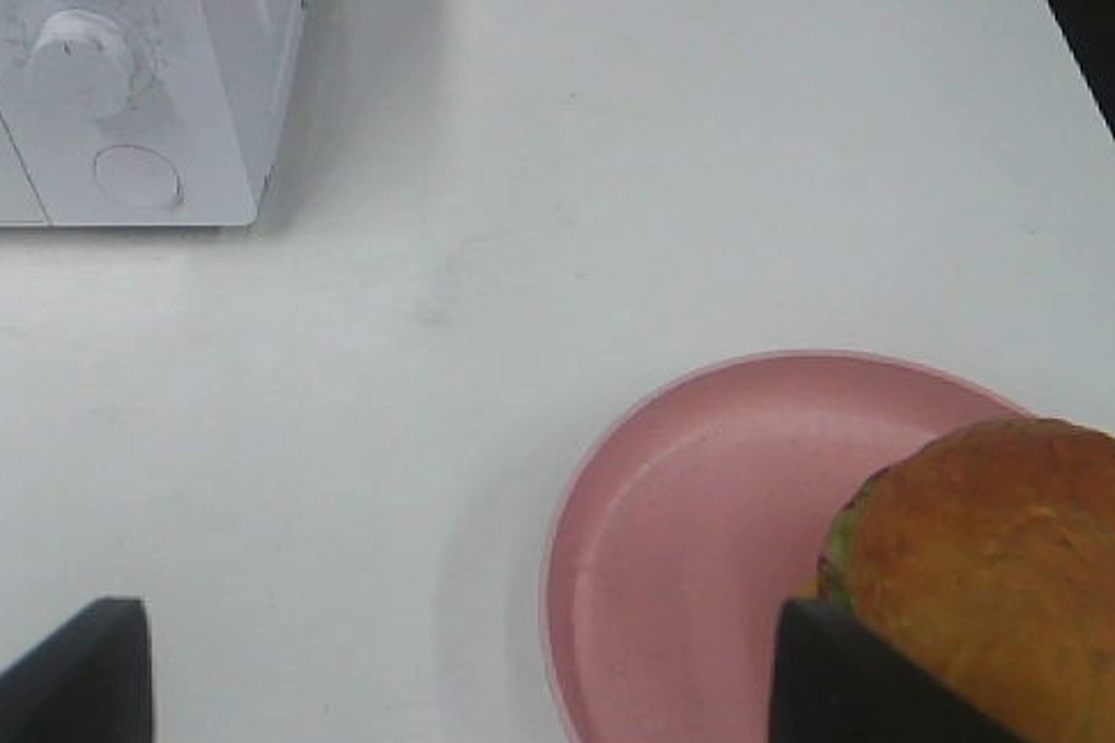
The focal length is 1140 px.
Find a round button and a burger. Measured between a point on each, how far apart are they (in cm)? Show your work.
Round button: at (134, 175), depth ≈ 48.5 cm
Burger: at (1024, 555), depth ≈ 30.4 cm
Gap across the image ≈ 31.5 cm
Depth gap = 48.5 − 30.4 = 18.1 cm
Total distance = √(gap across the image² + depth gap²) = √(31.5² + 18.1²) = 36.3 cm
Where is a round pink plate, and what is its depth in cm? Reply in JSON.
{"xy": [690, 525], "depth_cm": 42.0}
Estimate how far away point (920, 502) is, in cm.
32.8
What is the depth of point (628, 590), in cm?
40.7
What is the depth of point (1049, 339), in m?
0.48
